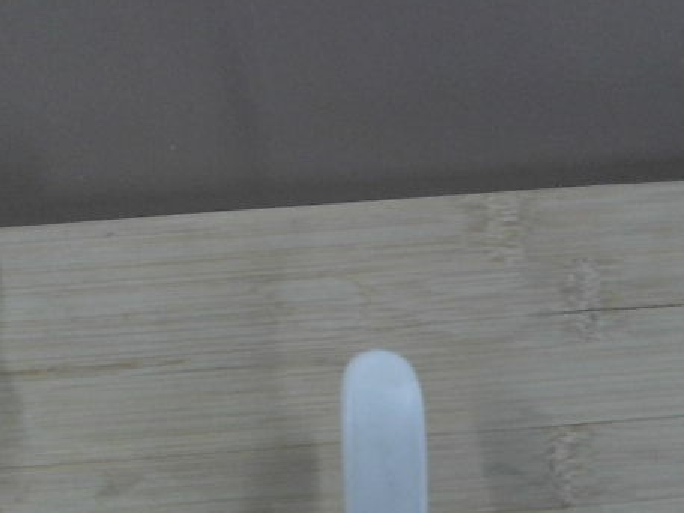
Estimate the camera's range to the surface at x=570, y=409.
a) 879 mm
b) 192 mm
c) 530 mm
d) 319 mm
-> b
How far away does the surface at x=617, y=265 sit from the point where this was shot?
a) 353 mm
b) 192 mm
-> b
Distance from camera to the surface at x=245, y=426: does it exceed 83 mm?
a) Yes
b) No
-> a
